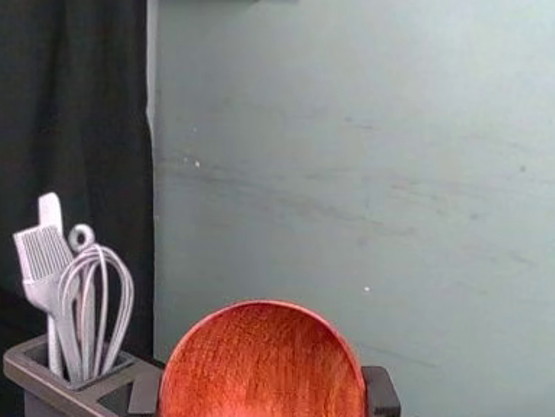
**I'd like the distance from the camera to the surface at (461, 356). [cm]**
About 81.3cm from the camera.

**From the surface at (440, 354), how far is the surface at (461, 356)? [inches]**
Around 1.1in.

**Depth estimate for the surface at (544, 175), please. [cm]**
Approximately 71.5cm.

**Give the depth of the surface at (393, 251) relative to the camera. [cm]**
Its depth is about 83.0cm.

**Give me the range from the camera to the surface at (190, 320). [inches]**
That's 41.4in.

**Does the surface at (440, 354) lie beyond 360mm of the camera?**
Yep

